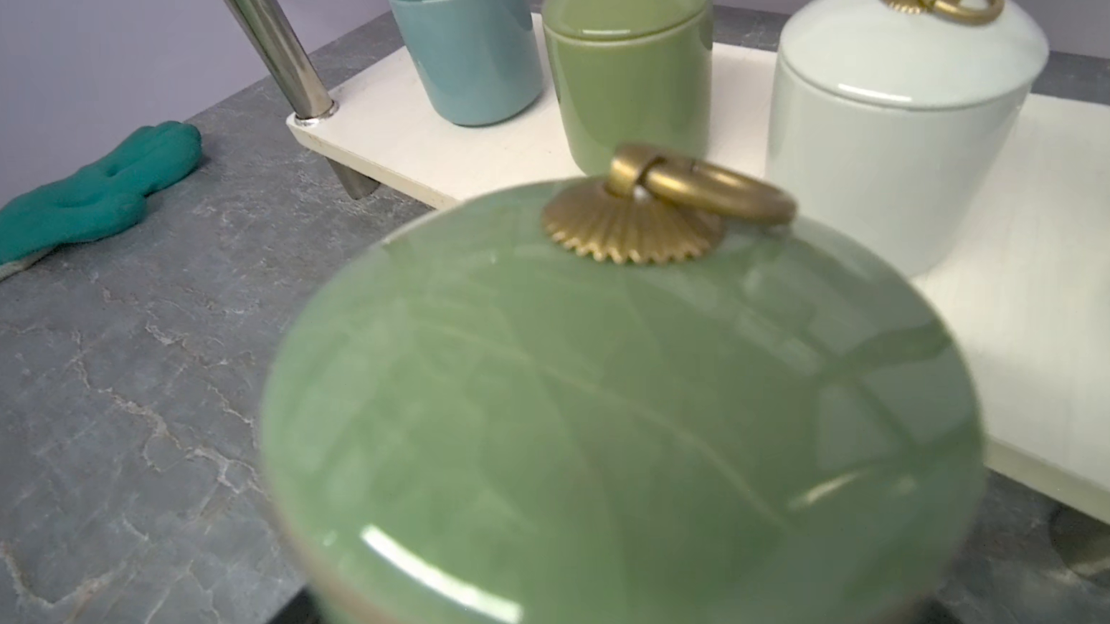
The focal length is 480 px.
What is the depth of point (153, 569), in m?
0.220
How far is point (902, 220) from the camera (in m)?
0.164
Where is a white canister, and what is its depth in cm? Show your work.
Position in the image: (898, 110)
Edges: (778, 46), (995, 157)
Size in pixels = sqrt((995 - 778)^2 + (157 - 46)^2) = 244 px
Real size: about 7.4 cm
Depth = focal length * real size / size in pixels = 480 * 7.4 / 244 = 14.6 cm
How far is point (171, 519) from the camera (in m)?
0.234
